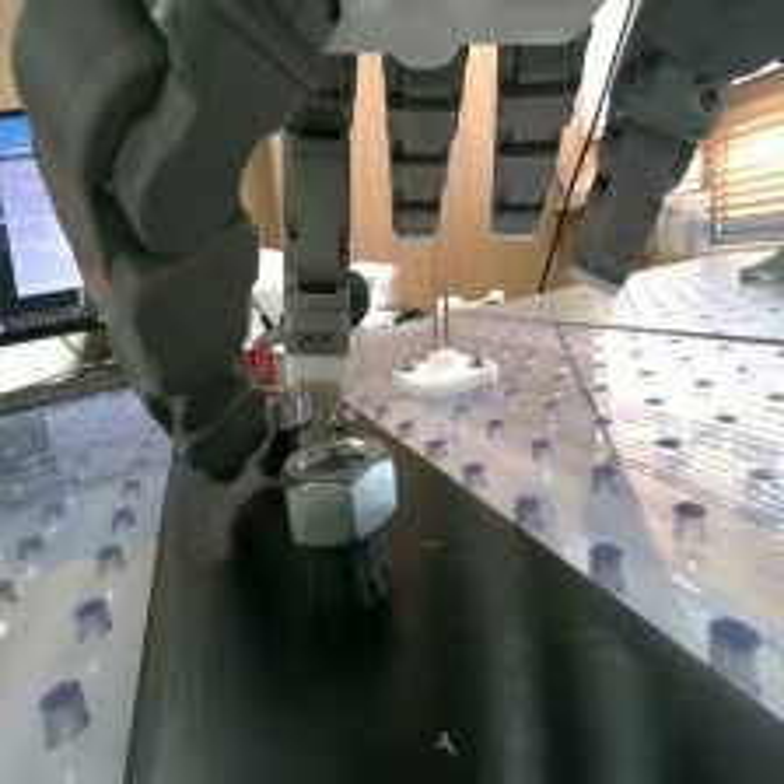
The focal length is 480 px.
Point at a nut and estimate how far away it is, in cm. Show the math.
Location: (337, 491)
Edges: (290, 498), (397, 483)
Span in pixels = √((397 - 290)² + (498 - 483)²) = 108 px
Actual span ≈ 1.8 cm
Distance from the camera = focal length × actual span / span in pixels = 480 × 1.8 / 108 = 8.0 cm
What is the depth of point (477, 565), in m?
0.09
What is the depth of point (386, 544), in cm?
9.6
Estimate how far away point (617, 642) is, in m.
0.07
